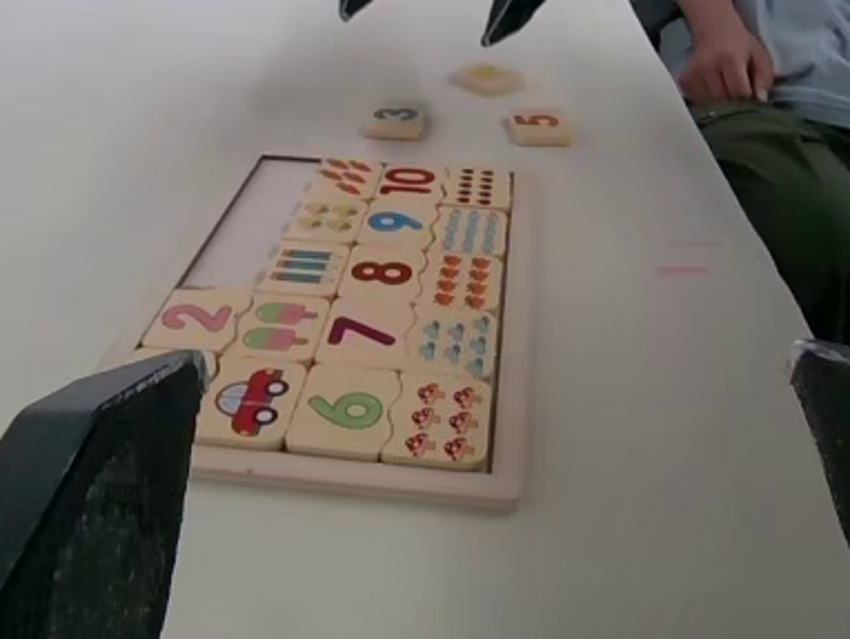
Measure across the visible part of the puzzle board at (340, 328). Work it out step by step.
True size ≈ 12.7 cm
Edge pixels: (136, 319), (527, 338)
Size in pixels = sqrt((527 - 136)^2 + (338 - 319)^2) = 391 px
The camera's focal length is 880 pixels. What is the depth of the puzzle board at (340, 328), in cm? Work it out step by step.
Distance = focal length * true size / size in pixels = 880 * 12.7 / 391 = 28.6 cm
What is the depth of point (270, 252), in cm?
32.2
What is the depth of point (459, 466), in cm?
22.9
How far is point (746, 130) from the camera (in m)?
0.788
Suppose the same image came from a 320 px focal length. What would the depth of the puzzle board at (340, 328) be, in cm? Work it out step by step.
Distance = focal length * true size / size in pixels = 320 * 12.7 / 391 = 10.4 cm
